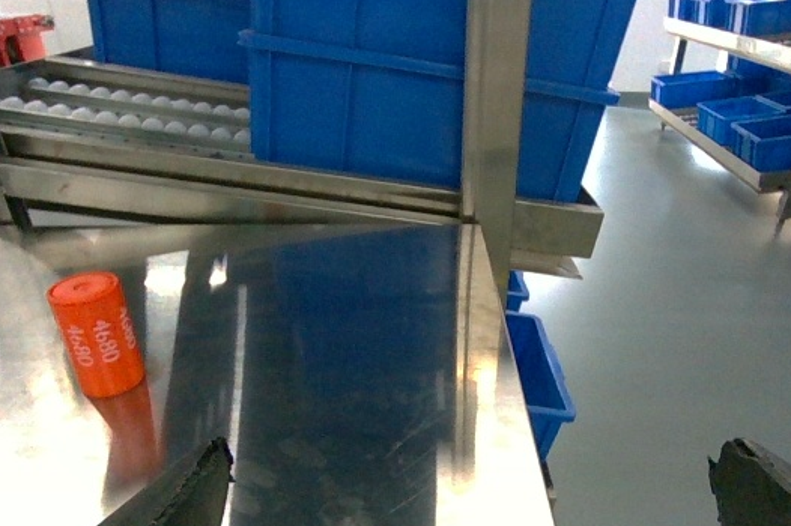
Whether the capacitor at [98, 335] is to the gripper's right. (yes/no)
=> No.
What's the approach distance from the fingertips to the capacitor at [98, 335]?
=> To be level with the capacitor at [98, 335], the gripper must still advance 27.9 cm.
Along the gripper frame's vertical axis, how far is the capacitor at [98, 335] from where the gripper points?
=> The up/down offset of the capacitor at [98, 335] from the tool axis, in the gripper's own frame, is 15.1 cm down.
